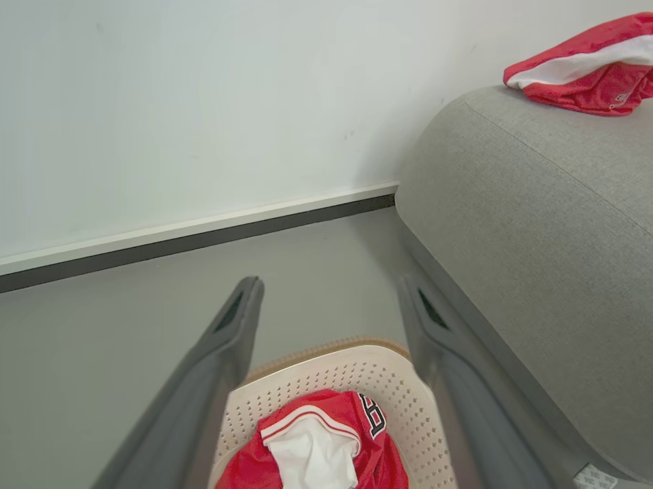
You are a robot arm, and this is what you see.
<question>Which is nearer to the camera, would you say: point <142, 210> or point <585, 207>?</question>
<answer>Between point <142, 210> and point <585, 207>, the one closer to the camera is point <585, 207>.</answer>
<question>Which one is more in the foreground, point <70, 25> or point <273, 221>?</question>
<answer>In this photo, of point <70, 25> and point <273, 221>, the one closer to the camera is point <70, 25>.</answer>
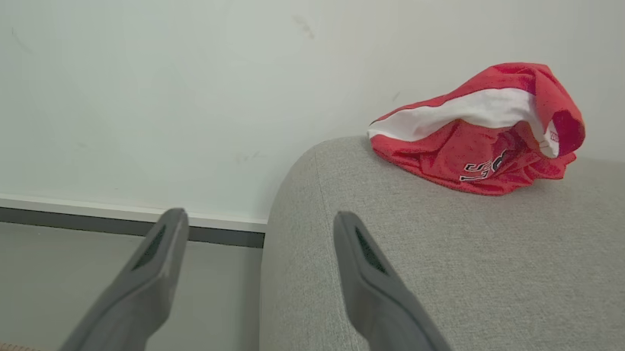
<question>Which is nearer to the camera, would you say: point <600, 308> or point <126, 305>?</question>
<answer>Between point <600, 308> and point <126, 305>, the one closer to the camera is point <126, 305>.</answer>
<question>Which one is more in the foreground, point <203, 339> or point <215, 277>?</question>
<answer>In this photo, of point <203, 339> and point <215, 277>, the one closer to the camera is point <203, 339>.</answer>
